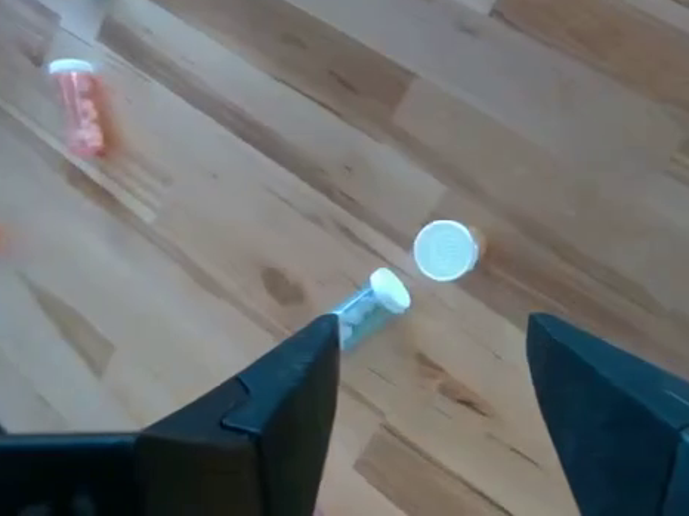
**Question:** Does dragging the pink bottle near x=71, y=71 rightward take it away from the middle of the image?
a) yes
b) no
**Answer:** b) no

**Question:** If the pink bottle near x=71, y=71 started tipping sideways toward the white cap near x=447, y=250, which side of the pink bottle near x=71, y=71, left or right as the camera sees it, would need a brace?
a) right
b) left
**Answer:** a) right

